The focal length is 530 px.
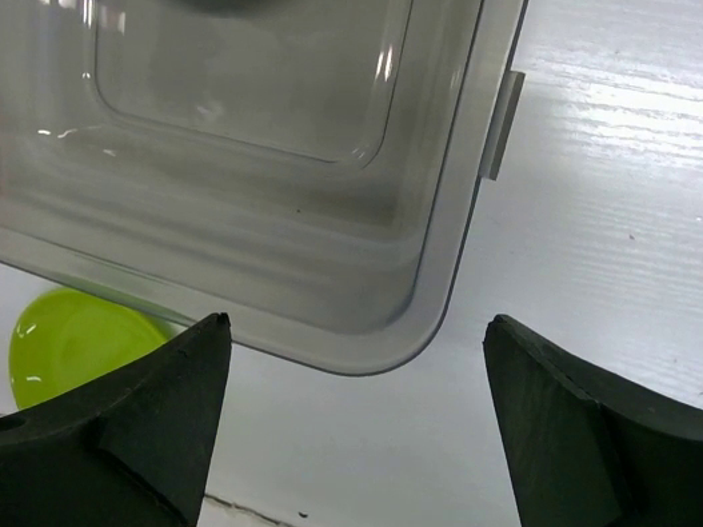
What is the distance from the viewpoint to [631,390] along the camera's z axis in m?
0.090

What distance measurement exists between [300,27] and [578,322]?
205 mm

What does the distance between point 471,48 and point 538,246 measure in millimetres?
122

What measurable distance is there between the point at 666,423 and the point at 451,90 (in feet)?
0.682

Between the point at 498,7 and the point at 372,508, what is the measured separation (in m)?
0.289

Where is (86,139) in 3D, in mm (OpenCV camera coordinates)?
(-164, -77, 325)

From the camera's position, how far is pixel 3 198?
14.11 inches

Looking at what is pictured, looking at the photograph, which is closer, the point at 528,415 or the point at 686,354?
the point at 528,415

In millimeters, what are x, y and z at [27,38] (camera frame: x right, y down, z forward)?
(-198, -138, 320)

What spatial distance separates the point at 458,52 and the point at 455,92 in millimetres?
19

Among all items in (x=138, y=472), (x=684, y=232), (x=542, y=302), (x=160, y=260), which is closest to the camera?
(x=138, y=472)

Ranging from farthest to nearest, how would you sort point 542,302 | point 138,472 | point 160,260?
1. point 160,260
2. point 542,302
3. point 138,472

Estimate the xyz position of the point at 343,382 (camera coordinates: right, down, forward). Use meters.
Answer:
(-0.004, 0.070, 0.312)

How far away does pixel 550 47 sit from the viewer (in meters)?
0.233

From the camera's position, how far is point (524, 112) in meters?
0.243

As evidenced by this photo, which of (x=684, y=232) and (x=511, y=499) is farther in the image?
(x=511, y=499)

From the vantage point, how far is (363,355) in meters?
0.204

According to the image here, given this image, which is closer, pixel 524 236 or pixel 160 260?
pixel 524 236

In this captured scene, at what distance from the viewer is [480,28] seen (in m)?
0.163

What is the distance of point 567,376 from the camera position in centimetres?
9.6

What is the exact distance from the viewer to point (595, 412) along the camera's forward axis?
8.0 cm

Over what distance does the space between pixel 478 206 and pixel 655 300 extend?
3.76 inches

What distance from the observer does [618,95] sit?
0.229m
